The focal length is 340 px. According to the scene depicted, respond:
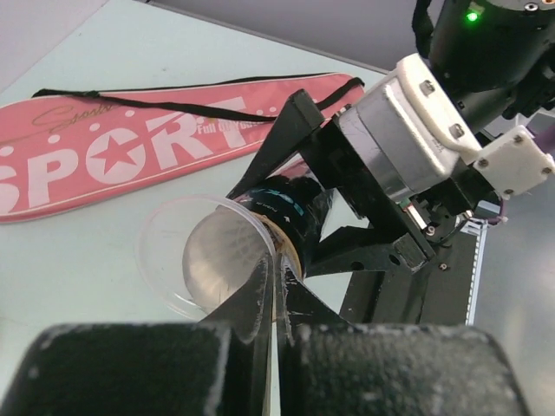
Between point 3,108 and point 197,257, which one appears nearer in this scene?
point 197,257

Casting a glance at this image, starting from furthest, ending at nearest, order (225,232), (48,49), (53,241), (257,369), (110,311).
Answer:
(48,49)
(53,241)
(110,311)
(225,232)
(257,369)

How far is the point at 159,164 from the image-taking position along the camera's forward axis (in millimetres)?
535

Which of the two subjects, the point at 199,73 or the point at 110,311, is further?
the point at 199,73

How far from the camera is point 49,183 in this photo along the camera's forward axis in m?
0.51

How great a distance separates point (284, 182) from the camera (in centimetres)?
21.9

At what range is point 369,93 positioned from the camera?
0.12 meters

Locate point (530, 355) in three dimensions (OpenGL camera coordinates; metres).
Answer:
(0.322, -0.187, -0.433)

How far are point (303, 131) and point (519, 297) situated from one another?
18.09 inches

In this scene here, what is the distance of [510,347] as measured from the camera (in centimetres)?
43.7

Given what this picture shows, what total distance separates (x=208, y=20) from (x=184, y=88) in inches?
9.59

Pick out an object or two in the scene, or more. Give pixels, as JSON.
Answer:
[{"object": "clear plastic lid", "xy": [204, 256]}]

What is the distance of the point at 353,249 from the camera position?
207 millimetres

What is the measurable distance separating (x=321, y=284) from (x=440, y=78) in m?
0.34

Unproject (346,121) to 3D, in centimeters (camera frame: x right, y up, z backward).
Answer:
(2.6, 3.5, -13.2)

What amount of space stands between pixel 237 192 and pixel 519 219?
1.634 ft

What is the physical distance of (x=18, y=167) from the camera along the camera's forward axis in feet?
1.72

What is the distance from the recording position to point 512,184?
11.8cm
